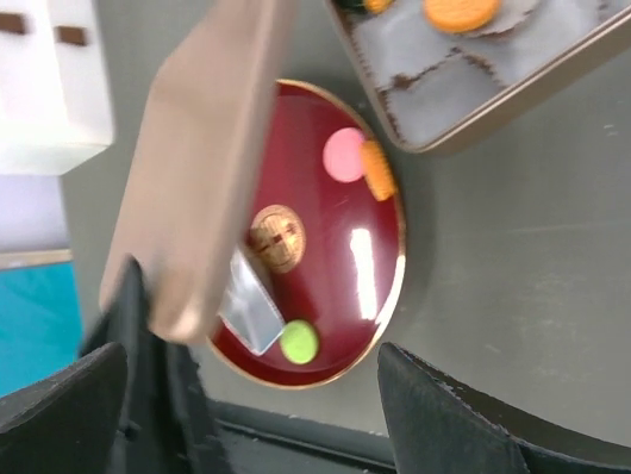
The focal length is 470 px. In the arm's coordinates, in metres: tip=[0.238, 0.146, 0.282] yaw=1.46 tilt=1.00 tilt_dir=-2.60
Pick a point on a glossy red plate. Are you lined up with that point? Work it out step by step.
Glossy red plate: at (341, 238)
Going straight down, the gripper lands at: (501, 281)
Error right in the picture ≈ -0.139 m
Error up in the picture ≈ 0.028 m
Picture right, in the arm's axes = (cos(yaw), sin(yaw)) = (cos(1.46), sin(1.46)) = (0.111, 0.994)
Picture up, in the arm's axes = (-sin(yaw), cos(yaw)) = (-0.994, 0.111)
Move = error right · picture right + error up · picture up = -0.139 · (0.111, 0.994) + 0.028 · (-0.994, 0.111) = (-0.043, -0.135) m
Goal = tip + move = (0.238, 0.146) + (-0.043, -0.135) = (0.195, 0.011) m
Distance to move = √((-0.043)² + (-0.135)²) = 0.142 m
Lined up (within 0.02 m)? 0.142 ≥ 0.02, so no
